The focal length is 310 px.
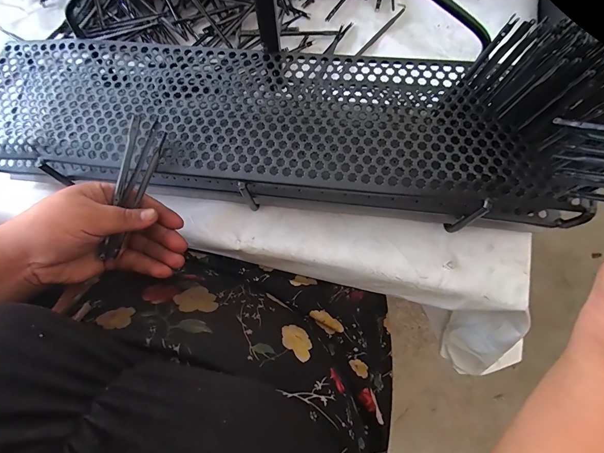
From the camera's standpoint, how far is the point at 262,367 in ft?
0.861

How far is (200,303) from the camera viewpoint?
0.943ft

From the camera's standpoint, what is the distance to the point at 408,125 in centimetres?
28.2

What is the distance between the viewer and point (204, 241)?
33.0cm

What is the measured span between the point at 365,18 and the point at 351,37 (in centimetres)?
3.9

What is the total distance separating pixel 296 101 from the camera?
0.291m

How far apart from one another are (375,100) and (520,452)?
282 mm

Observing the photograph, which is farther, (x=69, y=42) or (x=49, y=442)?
(x=69, y=42)

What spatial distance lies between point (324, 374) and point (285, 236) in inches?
5.54

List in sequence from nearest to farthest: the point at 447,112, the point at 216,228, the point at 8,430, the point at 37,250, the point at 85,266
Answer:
the point at 8,430
the point at 37,250
the point at 85,266
the point at 447,112
the point at 216,228

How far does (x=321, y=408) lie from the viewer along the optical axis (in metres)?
0.274

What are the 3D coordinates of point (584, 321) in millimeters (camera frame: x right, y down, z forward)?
(165, 55, 194)

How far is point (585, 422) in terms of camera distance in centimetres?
18.4

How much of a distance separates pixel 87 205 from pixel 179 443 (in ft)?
0.625

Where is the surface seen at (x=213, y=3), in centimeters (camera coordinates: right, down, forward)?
(-11.9, -29.8, 39.3)

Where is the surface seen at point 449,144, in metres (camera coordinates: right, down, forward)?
(0.128, -0.073, 0.277)

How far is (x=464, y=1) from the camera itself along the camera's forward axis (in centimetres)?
40.0

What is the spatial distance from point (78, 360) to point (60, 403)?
0.088ft

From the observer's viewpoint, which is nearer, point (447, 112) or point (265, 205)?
point (447, 112)

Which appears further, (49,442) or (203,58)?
(203,58)

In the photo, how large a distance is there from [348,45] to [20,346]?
439mm

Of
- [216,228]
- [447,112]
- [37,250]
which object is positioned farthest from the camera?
[216,228]

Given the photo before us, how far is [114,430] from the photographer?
0.151m
